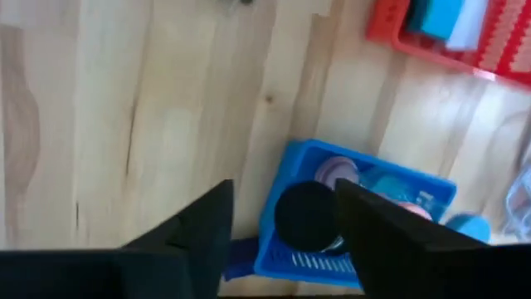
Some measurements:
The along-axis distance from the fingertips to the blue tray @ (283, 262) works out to 8.1 centimetres.
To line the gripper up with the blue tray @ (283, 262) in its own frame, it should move 0.6 centimetres to the right and 11.4 centimetres down.
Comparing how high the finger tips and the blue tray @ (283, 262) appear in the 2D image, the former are higher.
